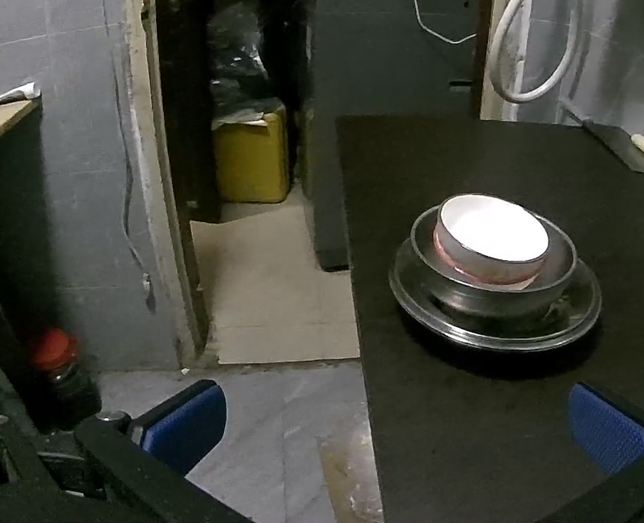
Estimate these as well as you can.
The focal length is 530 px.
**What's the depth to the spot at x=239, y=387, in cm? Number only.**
132.6

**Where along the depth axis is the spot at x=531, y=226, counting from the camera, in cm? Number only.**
38.2

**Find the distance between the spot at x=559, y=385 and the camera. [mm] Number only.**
334

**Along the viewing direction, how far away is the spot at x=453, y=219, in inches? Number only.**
14.7

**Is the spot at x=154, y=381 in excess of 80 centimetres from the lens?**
Yes

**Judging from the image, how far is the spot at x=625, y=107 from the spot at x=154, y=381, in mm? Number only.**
1250

